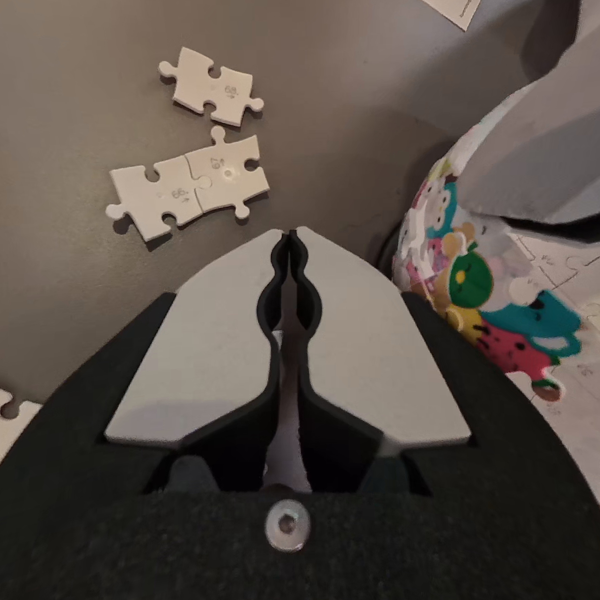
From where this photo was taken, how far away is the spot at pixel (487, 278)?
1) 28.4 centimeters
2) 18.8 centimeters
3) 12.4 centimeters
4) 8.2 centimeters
4
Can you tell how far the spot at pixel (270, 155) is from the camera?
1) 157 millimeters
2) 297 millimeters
1
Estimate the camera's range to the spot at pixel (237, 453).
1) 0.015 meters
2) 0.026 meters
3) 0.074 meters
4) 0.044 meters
3
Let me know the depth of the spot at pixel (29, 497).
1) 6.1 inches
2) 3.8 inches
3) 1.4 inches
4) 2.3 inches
4
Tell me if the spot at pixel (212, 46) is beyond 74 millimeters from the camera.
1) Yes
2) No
1
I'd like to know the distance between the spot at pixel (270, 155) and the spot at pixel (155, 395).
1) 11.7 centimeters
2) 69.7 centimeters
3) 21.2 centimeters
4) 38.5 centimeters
1
